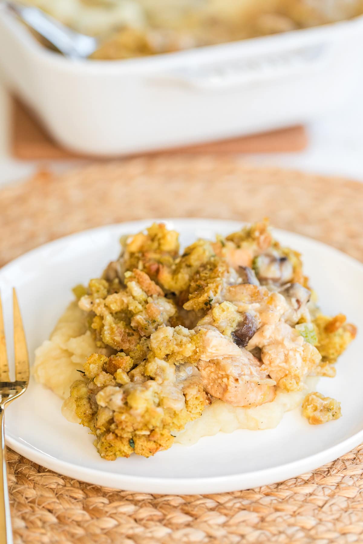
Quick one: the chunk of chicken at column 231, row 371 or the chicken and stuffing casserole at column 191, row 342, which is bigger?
Of the two objects, the chunk of chicken at column 231, row 371 and the chicken and stuffing casserole at column 191, row 342, the larger is the chicken and stuffing casserole.
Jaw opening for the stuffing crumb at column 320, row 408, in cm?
The width across the stuffing crumb at column 320, row 408 works out to 2.1 cm.
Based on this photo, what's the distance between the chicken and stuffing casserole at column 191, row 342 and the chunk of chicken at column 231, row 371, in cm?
The direct distance between the chicken and stuffing casserole at column 191, row 342 and the chunk of chicken at column 231, row 371 works out to 2.5 cm.
